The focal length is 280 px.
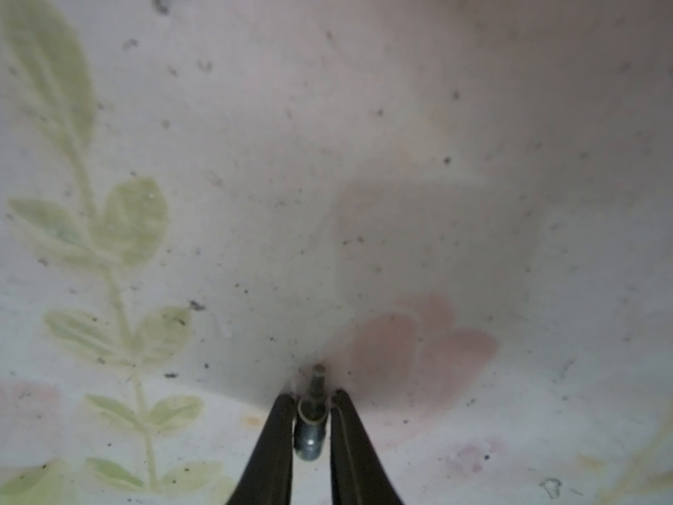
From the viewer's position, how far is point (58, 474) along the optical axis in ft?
0.345

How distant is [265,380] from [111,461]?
0.253ft

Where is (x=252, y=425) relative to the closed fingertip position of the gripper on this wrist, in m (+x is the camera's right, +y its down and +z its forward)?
(-0.021, 0.009, 0.004)

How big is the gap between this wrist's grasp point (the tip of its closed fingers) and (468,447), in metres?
0.066

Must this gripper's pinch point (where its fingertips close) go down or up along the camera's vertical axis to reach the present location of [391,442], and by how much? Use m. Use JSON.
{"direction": "down", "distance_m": 0.018}

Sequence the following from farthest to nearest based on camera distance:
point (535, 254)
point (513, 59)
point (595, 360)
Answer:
point (595, 360)
point (535, 254)
point (513, 59)

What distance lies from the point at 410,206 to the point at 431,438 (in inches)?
3.50

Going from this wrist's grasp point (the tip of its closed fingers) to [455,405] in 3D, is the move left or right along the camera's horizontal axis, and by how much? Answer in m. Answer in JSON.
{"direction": "right", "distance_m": 0.049}

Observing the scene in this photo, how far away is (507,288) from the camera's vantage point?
0.081 meters

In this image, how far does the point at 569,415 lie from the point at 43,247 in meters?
0.170

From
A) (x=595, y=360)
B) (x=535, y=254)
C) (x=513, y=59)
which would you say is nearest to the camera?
(x=513, y=59)

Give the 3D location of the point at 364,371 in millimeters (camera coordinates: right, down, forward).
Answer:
(8, 35, 91)

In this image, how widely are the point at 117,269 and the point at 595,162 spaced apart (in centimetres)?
11.3

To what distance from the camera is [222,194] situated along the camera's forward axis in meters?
0.061

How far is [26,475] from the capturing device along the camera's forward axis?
0.341 ft

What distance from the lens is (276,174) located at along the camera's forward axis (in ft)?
0.197

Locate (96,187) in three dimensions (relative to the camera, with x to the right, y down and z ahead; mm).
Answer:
(-53, -13, 57)

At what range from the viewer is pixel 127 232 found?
0.062 meters

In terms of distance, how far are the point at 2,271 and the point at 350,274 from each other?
8.9 centimetres

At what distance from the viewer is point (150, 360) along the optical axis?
0.267ft

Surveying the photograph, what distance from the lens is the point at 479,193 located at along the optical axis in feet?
0.221

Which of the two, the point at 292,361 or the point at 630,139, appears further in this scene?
the point at 292,361

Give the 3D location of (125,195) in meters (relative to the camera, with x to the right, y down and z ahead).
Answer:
(-0.047, -0.012, 0.058)

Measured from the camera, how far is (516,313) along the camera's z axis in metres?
0.085

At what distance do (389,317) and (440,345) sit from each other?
0.020 m

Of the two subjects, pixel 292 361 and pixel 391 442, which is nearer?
pixel 292 361
